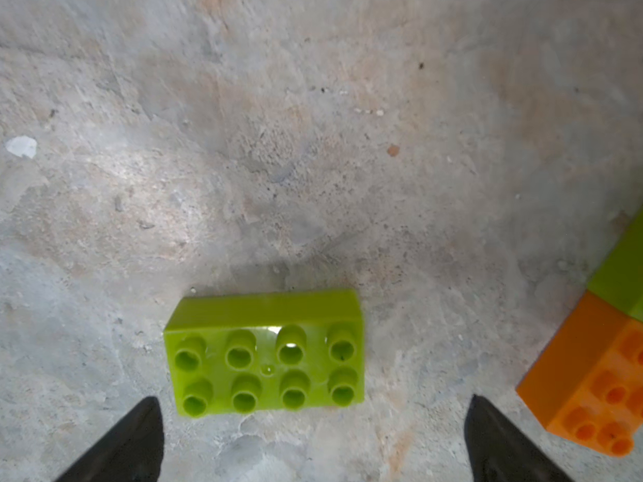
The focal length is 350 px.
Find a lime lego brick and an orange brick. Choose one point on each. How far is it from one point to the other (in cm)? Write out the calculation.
Lime lego brick: pixel (259, 351), depth ≈ 11.3 cm
Orange brick: pixel (608, 370), depth ≈ 12.0 cm
Difference across the image ≈ 12.0 cm
Depth difference = 12.0 - 11.3 = 0.7 cm
Straight-line distance = √(difference across the image² + depth difference²) = √(12.0² + 0.7²) = 12.0 cm
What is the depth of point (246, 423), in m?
0.145
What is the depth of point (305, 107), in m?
0.112
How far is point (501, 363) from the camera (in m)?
0.141
